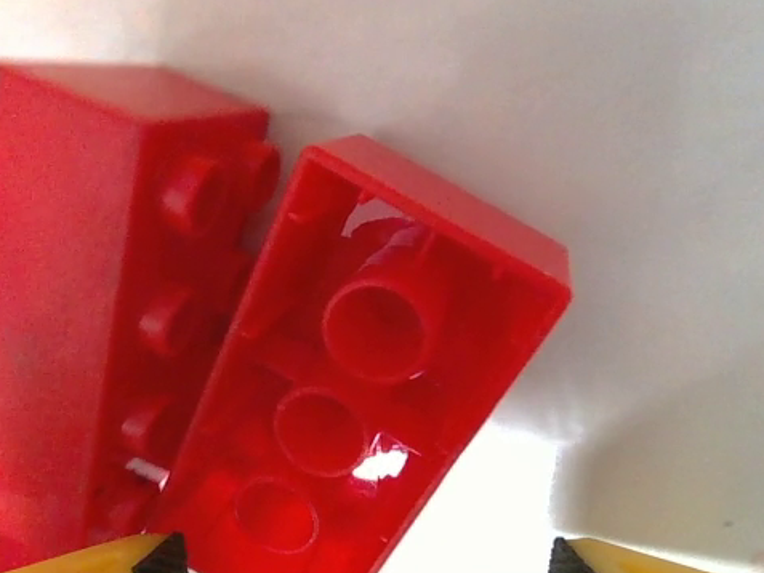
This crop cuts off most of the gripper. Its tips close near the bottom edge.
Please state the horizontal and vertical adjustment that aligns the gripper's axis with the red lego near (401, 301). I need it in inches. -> right: 0.1, up: 1.7
